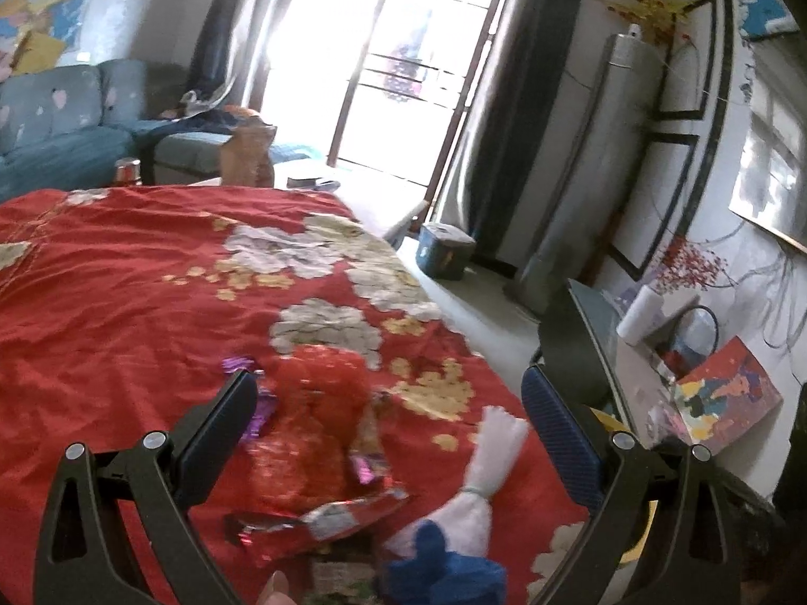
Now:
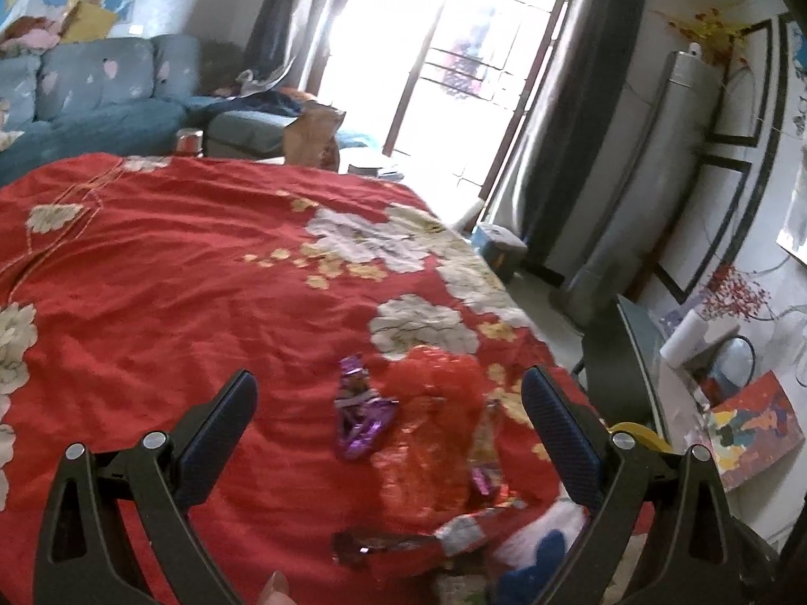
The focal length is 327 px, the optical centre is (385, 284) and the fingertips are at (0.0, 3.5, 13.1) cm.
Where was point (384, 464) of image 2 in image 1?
[256, 451]
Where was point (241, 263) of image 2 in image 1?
[160, 283]
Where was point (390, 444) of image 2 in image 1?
[267, 434]
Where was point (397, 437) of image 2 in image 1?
[275, 428]
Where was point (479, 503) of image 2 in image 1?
[358, 492]
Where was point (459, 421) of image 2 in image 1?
[340, 413]
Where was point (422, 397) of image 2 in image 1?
[300, 391]
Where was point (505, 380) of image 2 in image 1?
[410, 373]
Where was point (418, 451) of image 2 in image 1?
[290, 440]
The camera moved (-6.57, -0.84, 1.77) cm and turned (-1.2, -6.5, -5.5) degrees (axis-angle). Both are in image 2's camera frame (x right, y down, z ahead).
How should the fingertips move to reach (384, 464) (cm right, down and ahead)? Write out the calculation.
In image 1: (256, 451)
Lens distortion: too large to triangulate
Depth ≈ 15.9 cm
Right of the camera ≈ -0.1 cm
Down from the camera ≈ 9.8 cm
From the fingertips = (right, down, depth) - fingertips = (-0.1, 9.8, 15.9) - (0.0, 3.5, 13.1) = (-0.1, 6.3, 2.8) cm
Between the fingers? no
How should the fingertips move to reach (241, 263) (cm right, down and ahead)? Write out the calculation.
In image 1: (160, 283)
Lens distortion: too large to triangulate
Depth ≈ 30.0 cm
Right of the camera ≈ -14.1 cm
Down from the camera ≈ -2.1 cm
From the fingertips = (right, down, depth) - fingertips = (-14.1, -2.1, 30.0) - (0.0, 3.5, 13.1) = (-14.1, -5.6, 16.9) cm
Between the fingers? no
